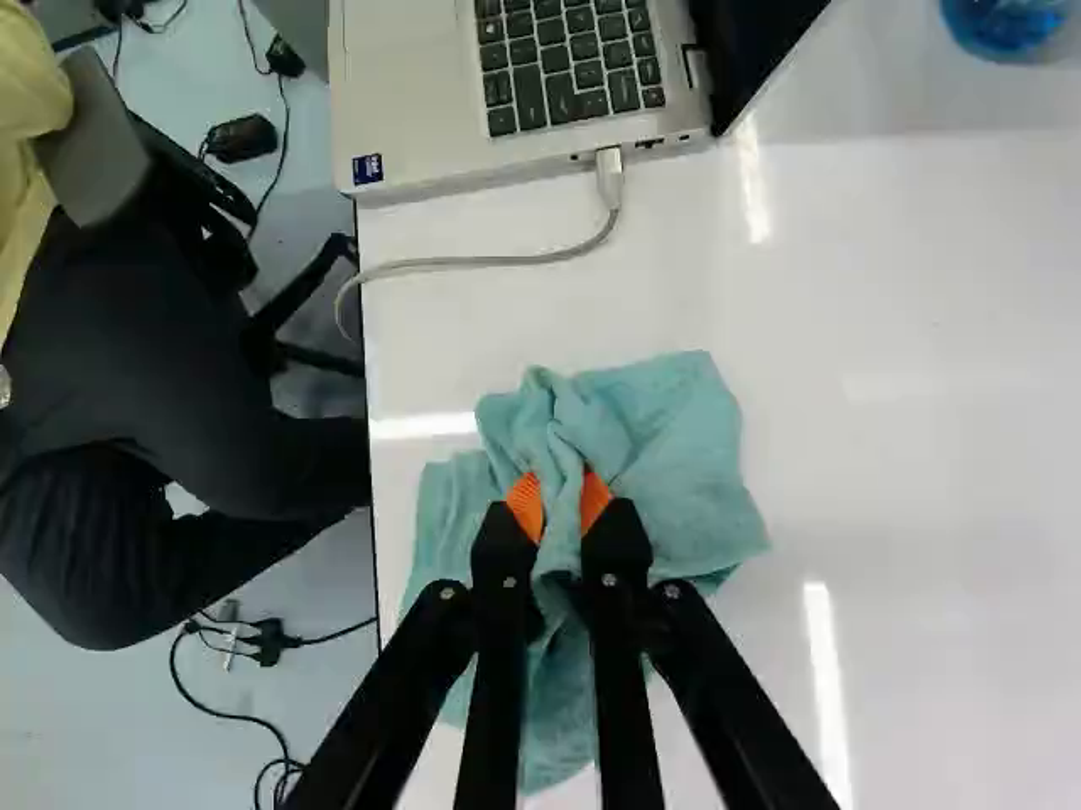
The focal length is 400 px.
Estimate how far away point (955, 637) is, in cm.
20.0
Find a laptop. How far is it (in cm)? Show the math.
Position in the image: (456, 93)
Opposite edges: (331, 102), (745, 102)
Size in the image = 745 - 331 = 414 px
Actual size ≈ 24.2 cm
Distance from the camera = focal length * actual size / size in the image = 400 * 24.2 / 414 = 23.4 cm
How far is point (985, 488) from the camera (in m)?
0.206
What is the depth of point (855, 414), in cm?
21.5
